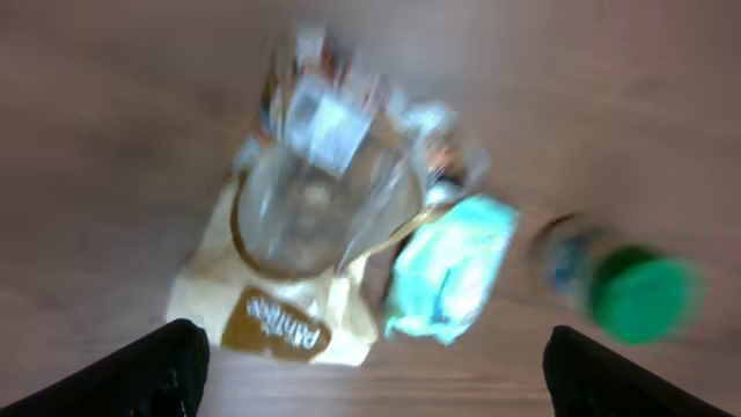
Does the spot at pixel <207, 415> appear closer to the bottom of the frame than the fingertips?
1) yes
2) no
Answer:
1
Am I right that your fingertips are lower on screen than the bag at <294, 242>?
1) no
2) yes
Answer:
2
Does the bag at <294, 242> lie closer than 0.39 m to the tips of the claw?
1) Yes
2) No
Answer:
1
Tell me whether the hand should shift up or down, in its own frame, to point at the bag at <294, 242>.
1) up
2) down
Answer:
2
